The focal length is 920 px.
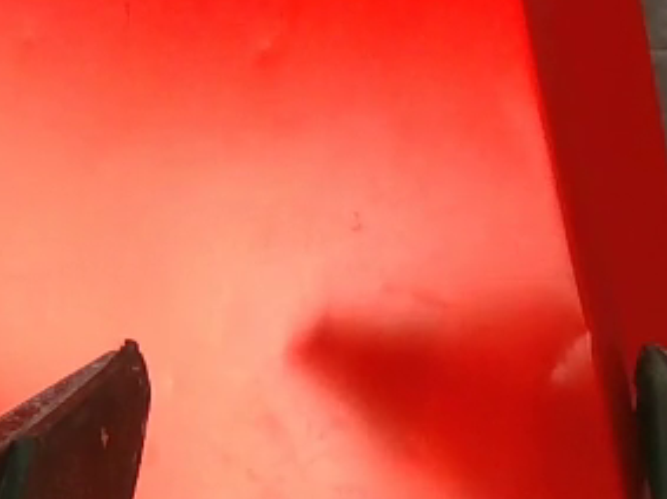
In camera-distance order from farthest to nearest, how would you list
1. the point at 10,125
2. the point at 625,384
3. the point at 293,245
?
1. the point at 10,125
2. the point at 293,245
3. the point at 625,384

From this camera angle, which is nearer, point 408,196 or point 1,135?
point 408,196

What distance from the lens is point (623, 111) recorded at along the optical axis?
169 millimetres

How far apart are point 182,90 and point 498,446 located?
8.8 centimetres

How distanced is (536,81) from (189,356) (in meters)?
0.086

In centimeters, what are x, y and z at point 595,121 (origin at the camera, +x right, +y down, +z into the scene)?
(4.6, -2.2, 15.7)

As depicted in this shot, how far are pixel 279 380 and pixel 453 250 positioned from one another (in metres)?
0.044

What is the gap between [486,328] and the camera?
0.147 m

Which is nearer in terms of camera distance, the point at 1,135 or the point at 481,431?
the point at 481,431

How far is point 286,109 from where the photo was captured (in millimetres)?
166

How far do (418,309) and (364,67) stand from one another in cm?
4.2

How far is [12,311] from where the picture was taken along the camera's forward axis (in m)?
0.208

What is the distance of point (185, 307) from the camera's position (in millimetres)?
182

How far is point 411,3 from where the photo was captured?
15.2 centimetres

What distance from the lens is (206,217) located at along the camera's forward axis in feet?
0.582

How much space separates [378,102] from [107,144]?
0.204ft

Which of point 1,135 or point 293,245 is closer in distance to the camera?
point 293,245

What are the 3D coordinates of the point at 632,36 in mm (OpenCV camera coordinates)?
(60, -42, 179)

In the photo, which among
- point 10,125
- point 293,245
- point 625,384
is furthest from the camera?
point 10,125

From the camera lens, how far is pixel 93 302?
0.195 metres

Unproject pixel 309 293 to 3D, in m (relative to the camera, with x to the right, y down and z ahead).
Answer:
(-0.004, 0.008, 0.166)

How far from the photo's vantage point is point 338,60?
16.0cm

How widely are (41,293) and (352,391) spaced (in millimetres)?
79
